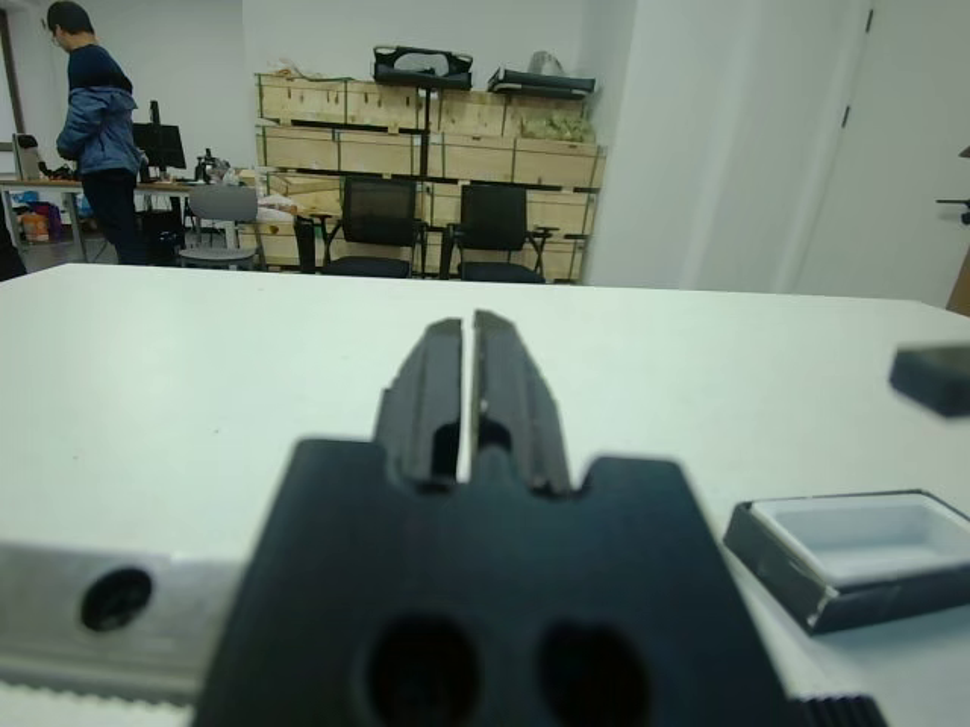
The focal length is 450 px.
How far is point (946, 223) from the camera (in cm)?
214.8
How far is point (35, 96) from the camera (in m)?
3.555
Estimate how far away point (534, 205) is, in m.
3.335
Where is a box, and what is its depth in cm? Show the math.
Location: (851, 561)
Edge pixels: (844, 495), (853, 628)
Apparent size = sqrt((853 - 844)**2 + (628 - 495)**2) = 133 px
Physical size ~ 6.0 cm
Depth = focal length * physical size / apparent size = 450 * 6.0 / 133 = 20.3 cm
